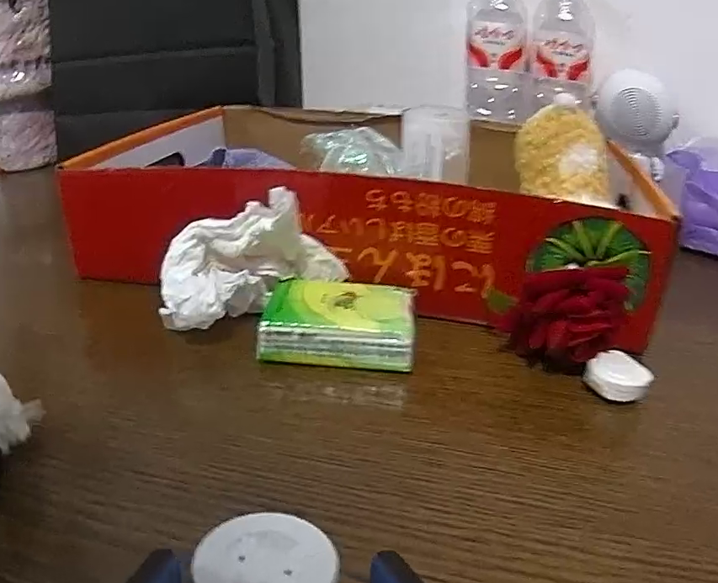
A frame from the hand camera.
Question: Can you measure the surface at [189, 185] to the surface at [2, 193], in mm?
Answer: 401 millimeters.

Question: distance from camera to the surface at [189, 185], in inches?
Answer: 12.1 inches.

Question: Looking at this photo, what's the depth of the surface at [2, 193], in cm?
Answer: 58.2 centimeters.

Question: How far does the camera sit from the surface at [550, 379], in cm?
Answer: 26.5 centimeters.

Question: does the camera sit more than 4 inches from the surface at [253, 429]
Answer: Yes.

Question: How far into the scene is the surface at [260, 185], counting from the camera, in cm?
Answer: 29.9 centimeters.

